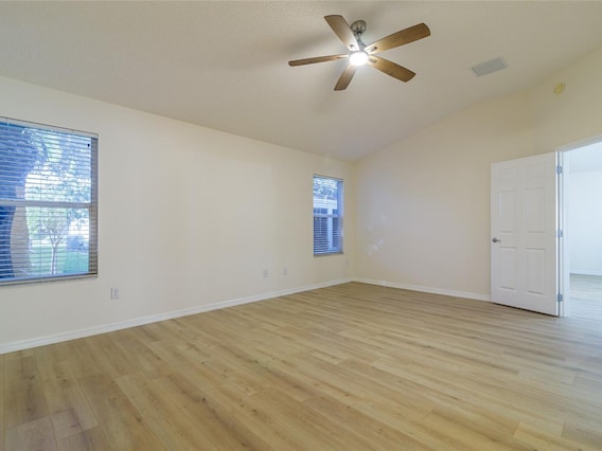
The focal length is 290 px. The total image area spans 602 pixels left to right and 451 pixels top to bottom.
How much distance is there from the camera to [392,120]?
15.5ft

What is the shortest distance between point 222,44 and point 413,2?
176 cm

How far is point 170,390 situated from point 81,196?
2336 millimetres

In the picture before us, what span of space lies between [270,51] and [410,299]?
399cm

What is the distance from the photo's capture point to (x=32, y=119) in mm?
2889

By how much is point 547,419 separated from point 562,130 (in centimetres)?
360

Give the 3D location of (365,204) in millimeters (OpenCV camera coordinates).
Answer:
(1357, -435, 6157)

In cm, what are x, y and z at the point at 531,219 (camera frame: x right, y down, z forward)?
(314, -8, 394)

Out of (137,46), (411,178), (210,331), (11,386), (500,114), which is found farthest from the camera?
(411,178)

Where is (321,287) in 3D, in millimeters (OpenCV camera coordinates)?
(400, 1198, 5631)

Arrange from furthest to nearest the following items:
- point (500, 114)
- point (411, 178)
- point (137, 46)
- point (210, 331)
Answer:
point (411, 178) > point (500, 114) > point (210, 331) > point (137, 46)

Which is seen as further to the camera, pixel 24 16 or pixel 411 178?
pixel 411 178

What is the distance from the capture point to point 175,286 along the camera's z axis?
3786mm

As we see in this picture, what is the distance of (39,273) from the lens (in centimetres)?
296

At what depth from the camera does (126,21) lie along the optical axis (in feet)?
7.83

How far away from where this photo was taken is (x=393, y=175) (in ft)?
18.6

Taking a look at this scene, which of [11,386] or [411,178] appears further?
[411,178]

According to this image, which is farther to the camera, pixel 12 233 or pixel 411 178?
pixel 411 178

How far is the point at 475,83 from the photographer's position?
393 centimetres

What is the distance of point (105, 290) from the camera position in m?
3.28

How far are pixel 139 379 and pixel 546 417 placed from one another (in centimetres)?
271

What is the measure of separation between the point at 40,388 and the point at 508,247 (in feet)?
17.6

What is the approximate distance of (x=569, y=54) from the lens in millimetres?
3319
